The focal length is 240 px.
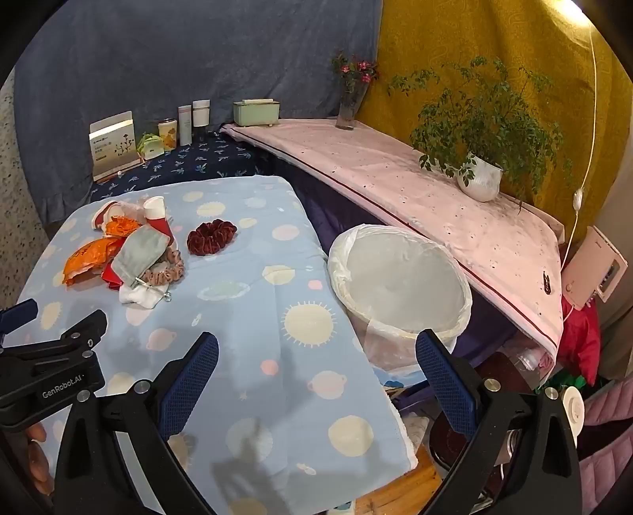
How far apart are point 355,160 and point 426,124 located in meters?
0.284

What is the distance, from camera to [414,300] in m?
0.501

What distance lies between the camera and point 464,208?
1.914ft

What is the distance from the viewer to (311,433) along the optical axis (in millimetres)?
203

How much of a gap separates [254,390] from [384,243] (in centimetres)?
36.0

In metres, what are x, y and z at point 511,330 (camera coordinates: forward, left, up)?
(0.459, -0.488, -0.162)

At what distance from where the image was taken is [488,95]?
1.479ft

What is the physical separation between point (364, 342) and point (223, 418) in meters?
0.207

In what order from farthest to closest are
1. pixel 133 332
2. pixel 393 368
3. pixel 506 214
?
1. pixel 506 214
2. pixel 393 368
3. pixel 133 332

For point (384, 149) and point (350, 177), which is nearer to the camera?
point (350, 177)

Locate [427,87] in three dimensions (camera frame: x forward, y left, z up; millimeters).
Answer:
(788, -480, 786)

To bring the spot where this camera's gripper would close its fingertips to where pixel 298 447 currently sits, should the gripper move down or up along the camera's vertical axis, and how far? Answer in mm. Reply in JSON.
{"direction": "down", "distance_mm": 140}

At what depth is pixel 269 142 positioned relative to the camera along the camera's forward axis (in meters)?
0.747

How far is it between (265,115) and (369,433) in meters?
1.111

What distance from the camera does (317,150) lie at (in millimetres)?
724

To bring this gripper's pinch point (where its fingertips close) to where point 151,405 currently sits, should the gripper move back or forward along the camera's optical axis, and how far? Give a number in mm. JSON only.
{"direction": "back", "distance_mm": 73}

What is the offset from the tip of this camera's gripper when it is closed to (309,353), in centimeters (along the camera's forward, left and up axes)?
(14.2, 1.1, -6.4)

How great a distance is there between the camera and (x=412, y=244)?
0.460 m

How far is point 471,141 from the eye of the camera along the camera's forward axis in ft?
2.051

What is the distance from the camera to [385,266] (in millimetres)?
506

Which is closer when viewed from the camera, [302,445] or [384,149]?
[302,445]

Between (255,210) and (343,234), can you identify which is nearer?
(343,234)

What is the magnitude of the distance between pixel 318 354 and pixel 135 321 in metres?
0.247

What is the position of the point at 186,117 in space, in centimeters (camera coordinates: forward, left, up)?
(81.4, 57.3, 65.0)

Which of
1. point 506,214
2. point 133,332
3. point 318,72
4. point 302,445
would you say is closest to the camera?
point 302,445

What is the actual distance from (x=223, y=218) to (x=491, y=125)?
0.779 m

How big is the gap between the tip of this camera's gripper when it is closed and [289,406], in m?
0.145
